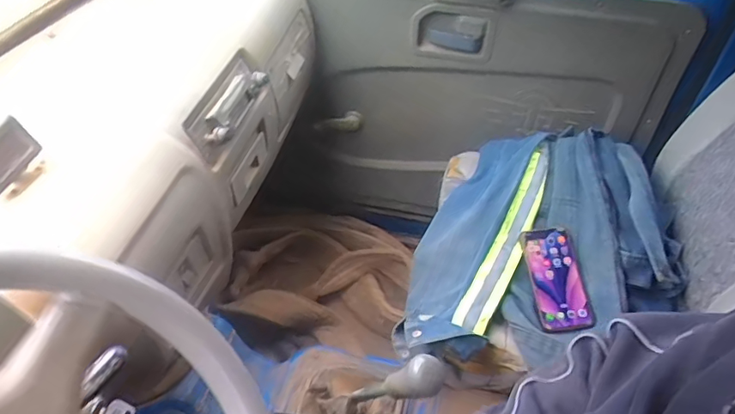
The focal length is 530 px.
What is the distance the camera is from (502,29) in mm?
832

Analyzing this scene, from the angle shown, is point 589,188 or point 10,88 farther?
point 589,188

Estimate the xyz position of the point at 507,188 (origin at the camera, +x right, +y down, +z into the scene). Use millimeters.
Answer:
(224, -29, 838)

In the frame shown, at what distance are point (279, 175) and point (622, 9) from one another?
765 millimetres

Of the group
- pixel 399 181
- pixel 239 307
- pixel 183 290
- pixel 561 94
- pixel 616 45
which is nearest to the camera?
pixel 183 290

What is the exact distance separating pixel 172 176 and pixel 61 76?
0.297 m

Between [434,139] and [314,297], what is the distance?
45.5cm

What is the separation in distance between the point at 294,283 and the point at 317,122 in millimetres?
420

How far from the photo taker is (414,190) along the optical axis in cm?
119.2

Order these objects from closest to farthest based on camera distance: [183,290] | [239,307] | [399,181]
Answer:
[183,290]
[239,307]
[399,181]

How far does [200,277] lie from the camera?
625mm

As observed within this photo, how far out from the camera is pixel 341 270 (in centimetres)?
121.9

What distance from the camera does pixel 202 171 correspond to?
0.604m

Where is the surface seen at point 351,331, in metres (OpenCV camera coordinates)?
(-0.034, 0.271, 1.142)

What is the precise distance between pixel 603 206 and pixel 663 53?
251 mm

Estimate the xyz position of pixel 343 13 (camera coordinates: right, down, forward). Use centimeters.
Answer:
(-4.2, -34.4, 93.4)

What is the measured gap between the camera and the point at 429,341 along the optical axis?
0.701 m

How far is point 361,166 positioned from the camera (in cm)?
118.0

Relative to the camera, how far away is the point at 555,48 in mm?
840

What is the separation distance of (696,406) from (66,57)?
0.798 m

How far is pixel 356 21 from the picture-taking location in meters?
0.938

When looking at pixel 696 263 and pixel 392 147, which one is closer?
pixel 696 263

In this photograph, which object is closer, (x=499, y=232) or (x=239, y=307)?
(x=499, y=232)
